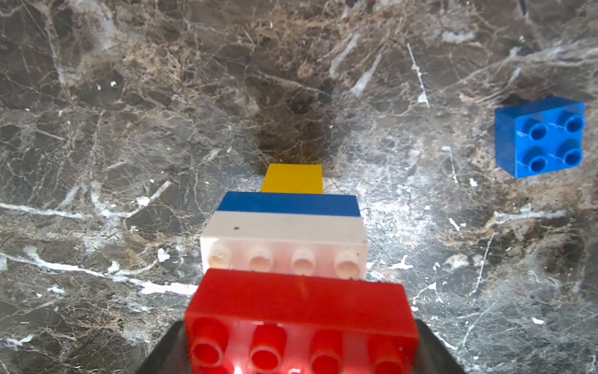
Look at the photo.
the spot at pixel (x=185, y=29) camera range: 15.9 centimeters
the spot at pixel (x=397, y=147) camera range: 17.9 centimeters
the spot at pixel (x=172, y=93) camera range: 17.3 centimeters
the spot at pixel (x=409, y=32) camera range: 15.5 centimeters
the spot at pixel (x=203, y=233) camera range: 12.2 centimeters
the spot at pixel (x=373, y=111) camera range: 17.1 centimeters
